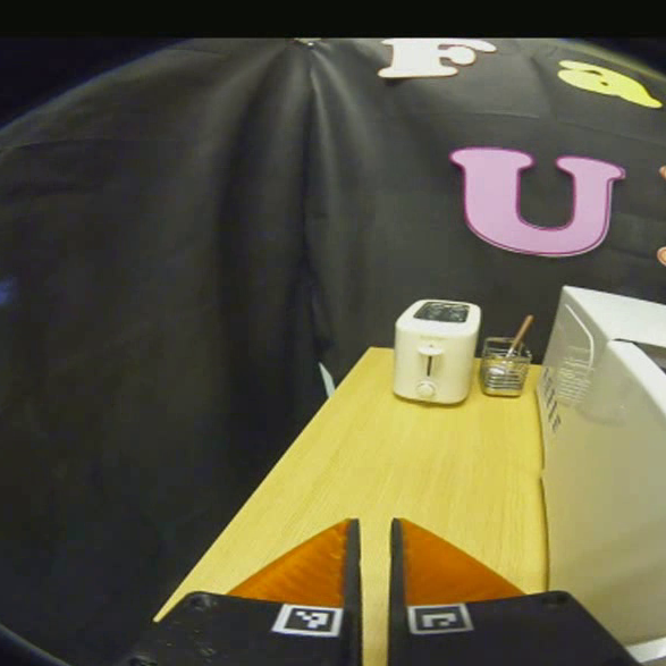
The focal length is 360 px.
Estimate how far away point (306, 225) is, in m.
0.730
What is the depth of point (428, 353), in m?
0.543
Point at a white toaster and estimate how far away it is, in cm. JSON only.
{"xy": [438, 327], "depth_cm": 54.0}
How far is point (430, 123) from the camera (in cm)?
53.4
